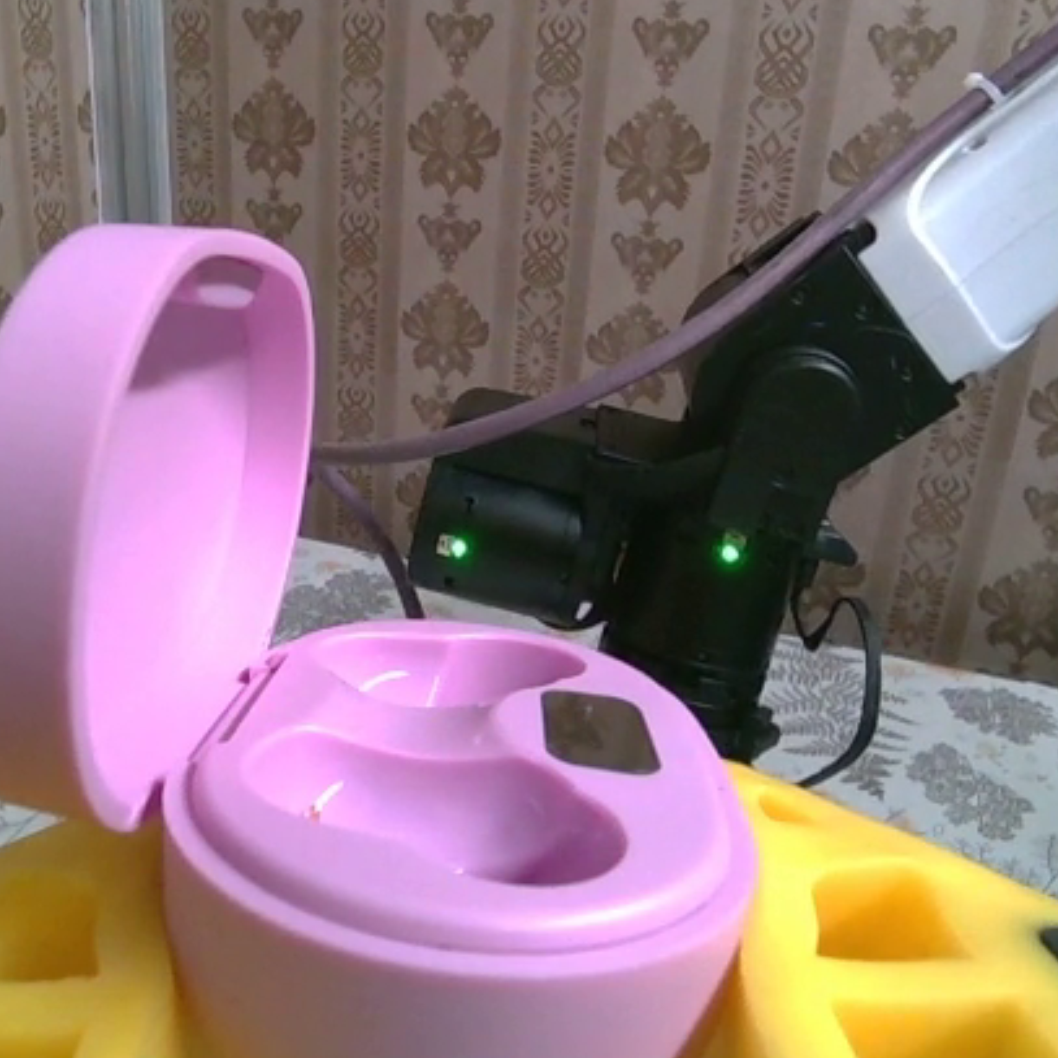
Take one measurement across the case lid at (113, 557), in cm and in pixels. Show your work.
Actual size ≈ 3.5 cm
Opposite edges: (65, 814), (175, 229)
Size in the image = sqrt((175 - 65)^2 + (814 - 229)^2) = 595 px
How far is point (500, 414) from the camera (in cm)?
32.1
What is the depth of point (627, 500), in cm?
32.5
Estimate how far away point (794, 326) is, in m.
0.28
